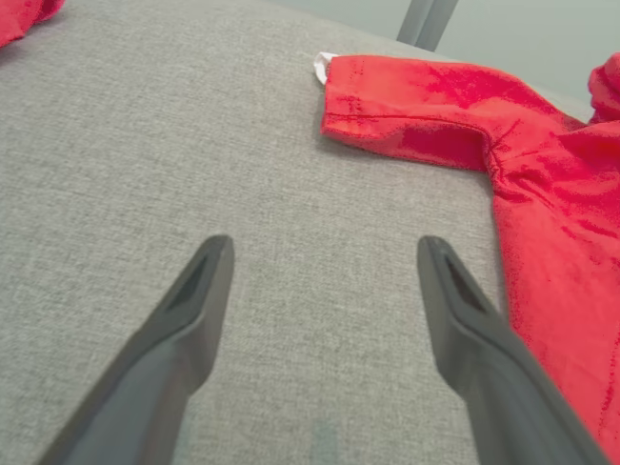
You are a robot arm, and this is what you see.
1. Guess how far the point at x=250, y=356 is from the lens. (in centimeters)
15.7 centimeters.
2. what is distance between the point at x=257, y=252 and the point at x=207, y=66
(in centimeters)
13.8 centimeters.
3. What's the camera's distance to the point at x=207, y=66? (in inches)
10.5 inches.
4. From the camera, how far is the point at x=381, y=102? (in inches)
9.3 inches.
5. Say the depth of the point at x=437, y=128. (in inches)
9.2 inches.
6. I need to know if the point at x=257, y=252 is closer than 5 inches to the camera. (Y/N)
N.
